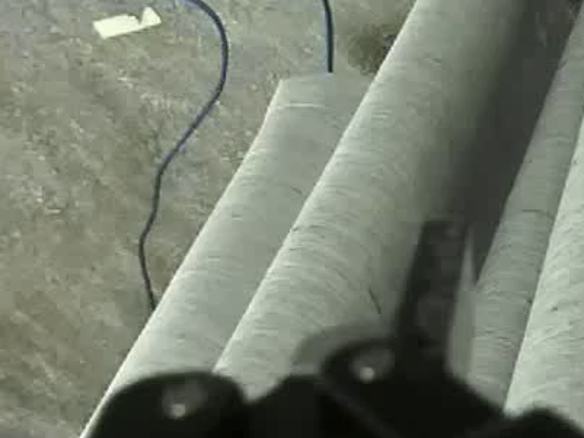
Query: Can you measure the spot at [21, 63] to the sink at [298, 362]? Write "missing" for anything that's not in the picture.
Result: missing
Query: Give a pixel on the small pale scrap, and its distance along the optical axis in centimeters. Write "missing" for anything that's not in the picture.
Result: [124, 24], 176 centimeters
